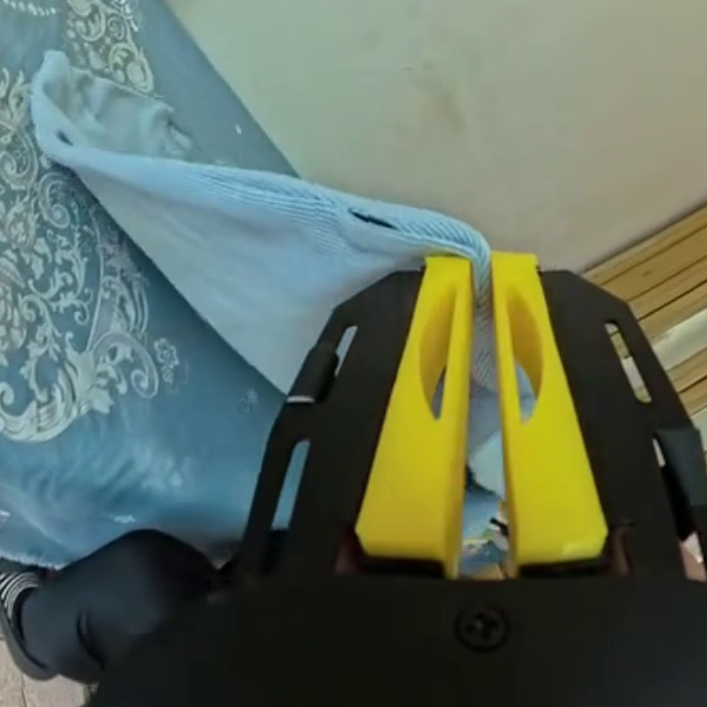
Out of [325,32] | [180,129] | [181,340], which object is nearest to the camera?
[181,340]

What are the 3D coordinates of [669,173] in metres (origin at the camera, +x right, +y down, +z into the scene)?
(1.432, -0.805, 1.701)

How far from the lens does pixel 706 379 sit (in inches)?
66.90

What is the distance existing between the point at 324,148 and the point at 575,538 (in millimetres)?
1492

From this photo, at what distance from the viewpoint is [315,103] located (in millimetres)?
1260

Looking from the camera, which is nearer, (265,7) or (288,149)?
(265,7)

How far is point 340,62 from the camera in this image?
1.161 metres

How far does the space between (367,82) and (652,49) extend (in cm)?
103.1

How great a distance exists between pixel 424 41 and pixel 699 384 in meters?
1.818

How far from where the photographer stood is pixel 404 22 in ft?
3.536

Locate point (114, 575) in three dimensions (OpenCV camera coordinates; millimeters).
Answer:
(-267, 242, 465)

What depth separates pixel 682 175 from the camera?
1726 millimetres

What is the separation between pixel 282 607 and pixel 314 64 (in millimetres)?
1376

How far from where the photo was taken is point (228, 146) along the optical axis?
103.2cm

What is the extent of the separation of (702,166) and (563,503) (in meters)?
2.456

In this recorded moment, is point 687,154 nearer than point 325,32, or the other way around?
point 325,32

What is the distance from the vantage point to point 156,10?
873 mm

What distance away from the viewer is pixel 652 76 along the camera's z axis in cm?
125.6

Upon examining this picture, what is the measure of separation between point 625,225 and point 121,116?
2.161 m

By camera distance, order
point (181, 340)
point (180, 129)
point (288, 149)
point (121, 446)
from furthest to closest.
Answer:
point (288, 149) > point (180, 129) > point (181, 340) > point (121, 446)

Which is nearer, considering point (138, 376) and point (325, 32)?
point (138, 376)

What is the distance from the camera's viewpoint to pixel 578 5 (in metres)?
1.038

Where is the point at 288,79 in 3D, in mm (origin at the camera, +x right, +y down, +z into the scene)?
(-216, -746, 1181)
